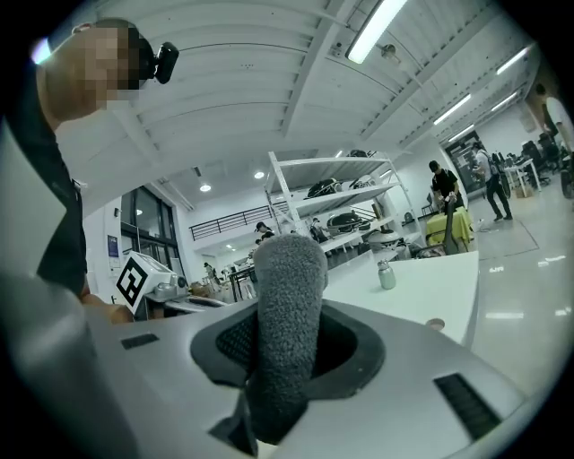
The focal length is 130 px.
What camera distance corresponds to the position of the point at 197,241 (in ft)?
20.78

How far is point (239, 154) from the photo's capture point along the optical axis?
1819 mm

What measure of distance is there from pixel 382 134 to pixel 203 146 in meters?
3.98

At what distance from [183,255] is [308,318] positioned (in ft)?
23.16

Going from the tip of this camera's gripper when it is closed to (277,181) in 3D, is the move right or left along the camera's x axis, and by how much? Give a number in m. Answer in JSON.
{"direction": "left", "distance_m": 0.122}

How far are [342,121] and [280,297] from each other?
10.042ft

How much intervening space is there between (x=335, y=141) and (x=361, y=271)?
8.562 ft

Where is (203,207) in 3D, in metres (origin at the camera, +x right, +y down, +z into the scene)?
(-4.620, -1.206, 6.526)

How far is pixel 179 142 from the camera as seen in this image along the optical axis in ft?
4.46

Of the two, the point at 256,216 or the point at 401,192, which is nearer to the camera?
the point at 401,192

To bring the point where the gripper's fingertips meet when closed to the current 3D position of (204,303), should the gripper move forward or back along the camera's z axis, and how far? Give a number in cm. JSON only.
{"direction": "forward", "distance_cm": 7.4}

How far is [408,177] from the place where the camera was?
13.556 feet

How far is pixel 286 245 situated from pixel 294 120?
2.12 m

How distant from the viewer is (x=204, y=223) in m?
6.45

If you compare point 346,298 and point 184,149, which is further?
point 184,149

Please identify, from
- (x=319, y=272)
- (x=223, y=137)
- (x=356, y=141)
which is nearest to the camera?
(x=319, y=272)

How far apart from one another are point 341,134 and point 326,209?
1.91 meters

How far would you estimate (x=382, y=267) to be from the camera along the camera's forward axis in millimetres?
555

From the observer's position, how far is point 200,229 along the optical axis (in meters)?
6.46

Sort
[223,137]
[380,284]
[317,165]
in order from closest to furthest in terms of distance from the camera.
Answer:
[380,284] → [317,165] → [223,137]

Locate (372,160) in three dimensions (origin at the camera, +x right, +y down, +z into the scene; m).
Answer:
(1.198, -1.004, 1.634)

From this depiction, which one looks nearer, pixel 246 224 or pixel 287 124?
pixel 287 124

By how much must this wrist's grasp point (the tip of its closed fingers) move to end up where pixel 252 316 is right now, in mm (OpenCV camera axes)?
(-15, 0, -33)

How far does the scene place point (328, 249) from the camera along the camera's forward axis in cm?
110.0

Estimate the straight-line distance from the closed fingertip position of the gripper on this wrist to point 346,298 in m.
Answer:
0.69

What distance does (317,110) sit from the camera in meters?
1.73

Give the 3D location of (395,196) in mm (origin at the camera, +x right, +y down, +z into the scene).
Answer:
(4532, -1420, 4840)
